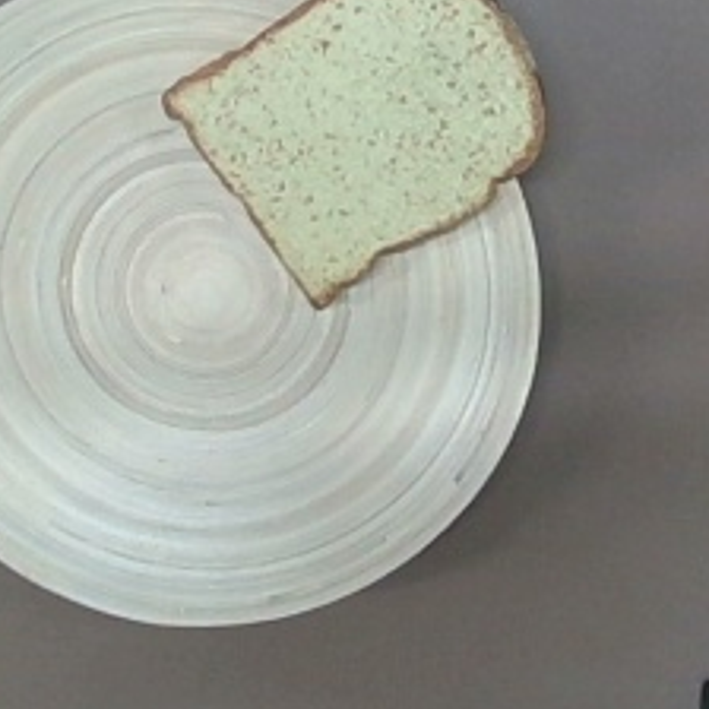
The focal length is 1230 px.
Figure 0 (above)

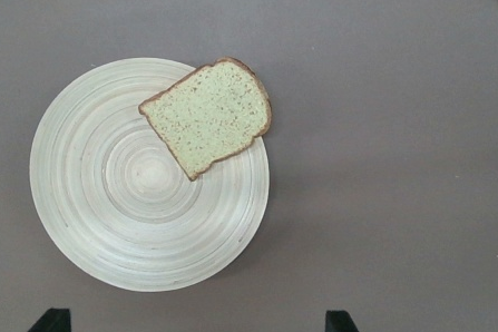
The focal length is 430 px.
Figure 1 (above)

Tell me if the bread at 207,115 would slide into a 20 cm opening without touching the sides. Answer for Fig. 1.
yes
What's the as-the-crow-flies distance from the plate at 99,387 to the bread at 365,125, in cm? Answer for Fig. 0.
18.2
